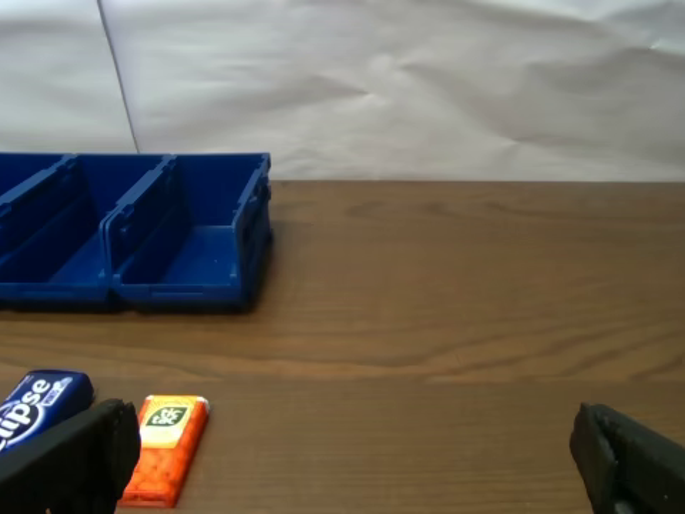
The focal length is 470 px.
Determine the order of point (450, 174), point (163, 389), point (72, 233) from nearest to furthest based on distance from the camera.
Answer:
point (163, 389) → point (72, 233) → point (450, 174)

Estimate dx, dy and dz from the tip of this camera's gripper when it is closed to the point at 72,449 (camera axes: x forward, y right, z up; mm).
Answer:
(-23, -48, 1)

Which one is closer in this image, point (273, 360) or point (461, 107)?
point (273, 360)

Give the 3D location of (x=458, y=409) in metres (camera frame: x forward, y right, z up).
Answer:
(0.293, 0.074, -0.097)

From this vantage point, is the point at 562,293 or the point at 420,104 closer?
the point at 562,293

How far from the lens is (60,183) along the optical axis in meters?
0.438

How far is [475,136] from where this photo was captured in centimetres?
56.5

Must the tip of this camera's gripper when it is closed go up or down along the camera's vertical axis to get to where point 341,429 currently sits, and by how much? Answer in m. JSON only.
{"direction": "down", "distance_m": 0.073}

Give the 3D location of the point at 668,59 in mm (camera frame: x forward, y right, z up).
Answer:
(509, 366, 222)

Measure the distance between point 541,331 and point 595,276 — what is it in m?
0.108

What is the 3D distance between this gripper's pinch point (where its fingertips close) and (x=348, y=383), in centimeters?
22.2

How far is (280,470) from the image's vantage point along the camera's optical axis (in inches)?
10.23

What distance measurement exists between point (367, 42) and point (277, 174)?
0.192 meters

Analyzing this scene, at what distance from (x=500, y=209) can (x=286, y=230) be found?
0.245m

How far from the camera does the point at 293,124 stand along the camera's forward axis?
1.816ft

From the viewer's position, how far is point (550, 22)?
0.495 meters

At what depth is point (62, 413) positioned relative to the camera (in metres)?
0.269

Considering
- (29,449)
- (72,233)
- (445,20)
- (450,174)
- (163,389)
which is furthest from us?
(450,174)

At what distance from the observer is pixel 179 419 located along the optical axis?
0.269 metres

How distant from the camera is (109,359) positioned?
0.339 metres

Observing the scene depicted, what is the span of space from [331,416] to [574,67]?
47.1 cm

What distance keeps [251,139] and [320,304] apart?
26.6 cm

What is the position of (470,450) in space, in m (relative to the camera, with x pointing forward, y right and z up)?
(0.267, 0.074, -0.112)

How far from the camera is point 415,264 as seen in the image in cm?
43.9

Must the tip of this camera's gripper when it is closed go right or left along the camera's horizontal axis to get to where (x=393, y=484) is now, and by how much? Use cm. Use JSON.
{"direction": "right", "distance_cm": 2.3}

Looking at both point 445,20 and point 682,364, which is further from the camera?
point 445,20

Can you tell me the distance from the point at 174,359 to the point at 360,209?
0.276m
